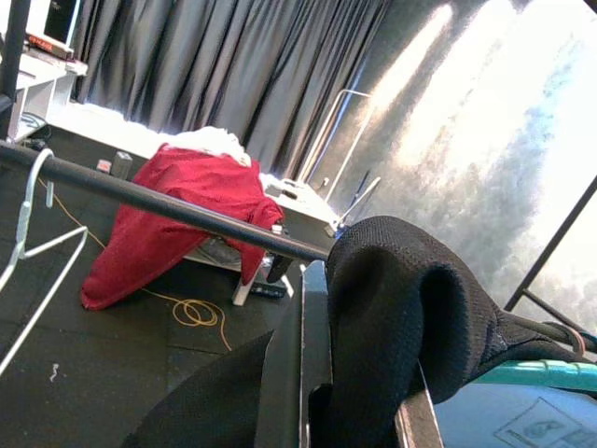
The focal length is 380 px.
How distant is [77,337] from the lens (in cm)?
114.4

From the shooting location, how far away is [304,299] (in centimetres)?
8.0

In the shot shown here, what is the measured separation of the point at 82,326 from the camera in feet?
3.91

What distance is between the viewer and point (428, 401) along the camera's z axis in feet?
0.22

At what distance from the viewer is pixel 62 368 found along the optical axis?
3.402ft

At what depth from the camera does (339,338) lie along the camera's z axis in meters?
0.07
